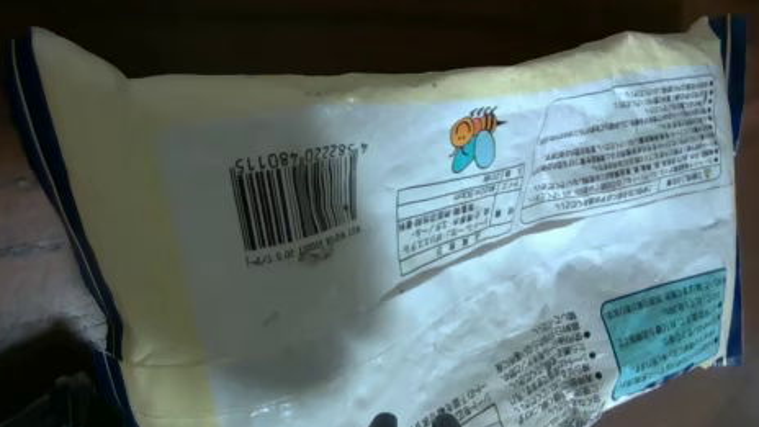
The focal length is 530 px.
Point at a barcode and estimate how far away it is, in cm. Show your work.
Location: (295, 200)
Edges: (237, 210), (355, 193)
Size in pixels = sqrt((355 - 237)**2 + (210 - 193)**2) = 119 px
Physical size ~ 2.3 cm
Depth = focal length * physical size / size in pixels = 530 * 2.3 / 119 = 10.2 cm
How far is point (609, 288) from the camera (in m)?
0.161
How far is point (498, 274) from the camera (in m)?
0.138
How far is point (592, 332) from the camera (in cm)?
15.8
